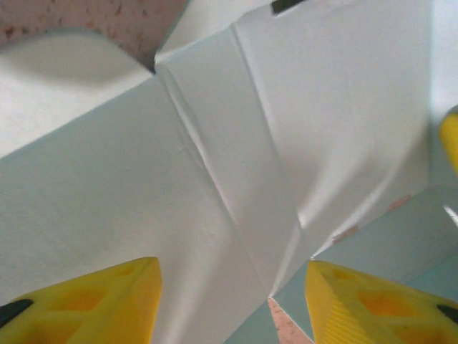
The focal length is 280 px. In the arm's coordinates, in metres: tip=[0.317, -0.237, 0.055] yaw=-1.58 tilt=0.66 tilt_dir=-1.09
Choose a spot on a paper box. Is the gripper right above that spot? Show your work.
Paper box: pixel (277, 130)
Where the gripper would land: (179, 231)
Offset right in the image ≈ 0.054 m
Offset up in the image ≈ 0.044 m
Image right, in the arm's axes = (cos(yaw), sin(yaw)) = (cos(-1.58), sin(-1.58)) = (-0.009, -1.000)
Image up, in the arm's axes = (-sin(yaw), cos(yaw)) = (1.000, -0.009)
Move = offset right · image right + offset up · image up = 0.054 · (-0.009, -1.000) + 0.044 · (1.000, -0.009) = (0.044, -0.054) m
Goal = tip + move = (0.317, -0.237) + (0.044, -0.054) = (0.361, -0.291) m
Distance to move = √(0.044² + (-0.054)²) = 0.070 m
Lined up (within 0.02 m)? 0.070 ≥ 0.02, so no
